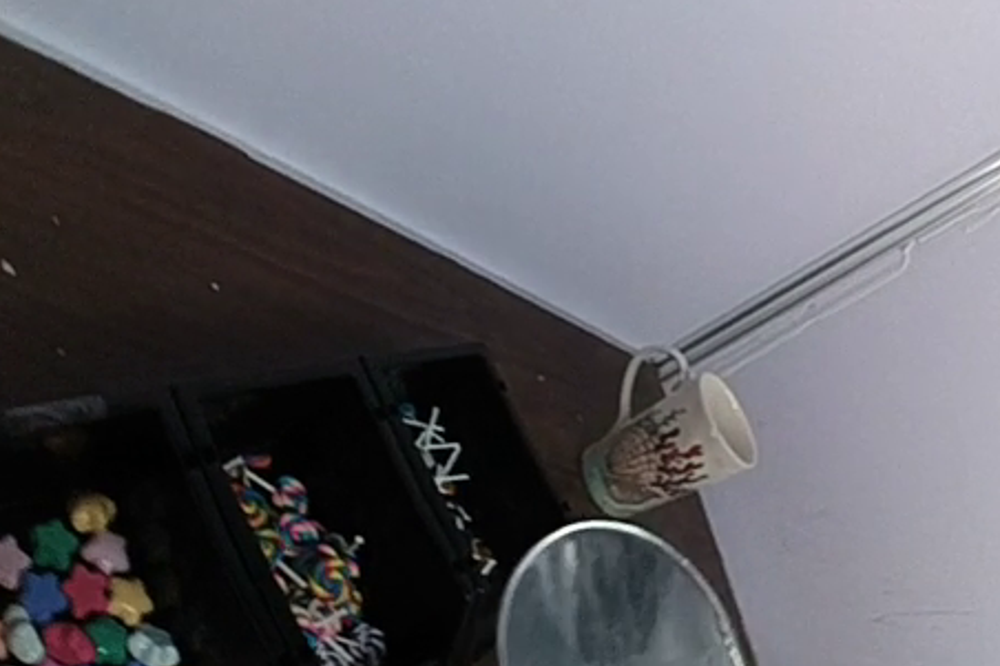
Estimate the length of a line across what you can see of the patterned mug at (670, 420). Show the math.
True size ~ 15.1 cm
Edge pixels: (581, 456), (733, 395)
Apparent size = sqrt((733 - 581)**2 + (456 - 395)**2) = 164 px
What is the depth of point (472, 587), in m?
0.371
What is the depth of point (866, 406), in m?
0.851
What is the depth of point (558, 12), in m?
0.499
